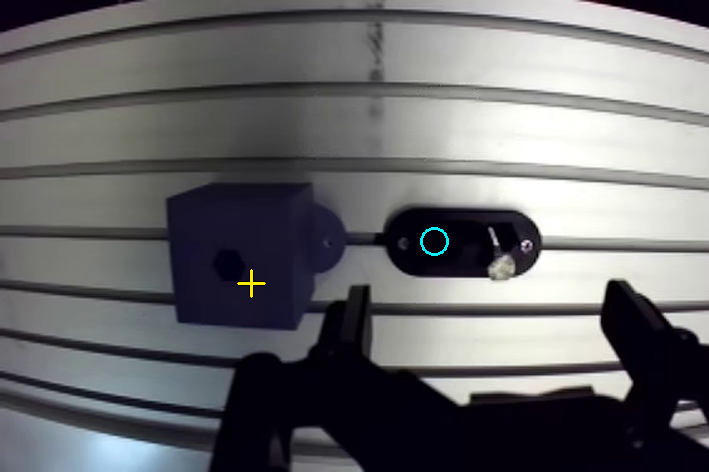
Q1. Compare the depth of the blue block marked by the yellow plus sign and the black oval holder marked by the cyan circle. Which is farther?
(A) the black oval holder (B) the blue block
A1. A

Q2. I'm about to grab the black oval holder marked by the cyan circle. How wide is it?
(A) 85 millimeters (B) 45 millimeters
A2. B

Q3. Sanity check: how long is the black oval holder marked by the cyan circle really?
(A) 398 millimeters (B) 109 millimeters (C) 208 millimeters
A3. B

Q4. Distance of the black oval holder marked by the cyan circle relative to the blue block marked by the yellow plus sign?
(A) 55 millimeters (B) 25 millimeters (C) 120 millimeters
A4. C

